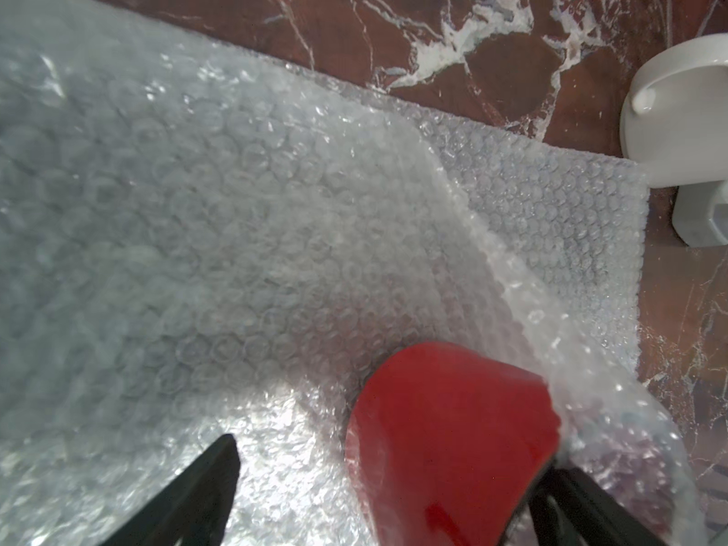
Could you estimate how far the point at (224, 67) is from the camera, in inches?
4.6 inches
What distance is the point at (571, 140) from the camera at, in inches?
7.9 inches
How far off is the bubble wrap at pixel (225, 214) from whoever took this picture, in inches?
4.7 inches
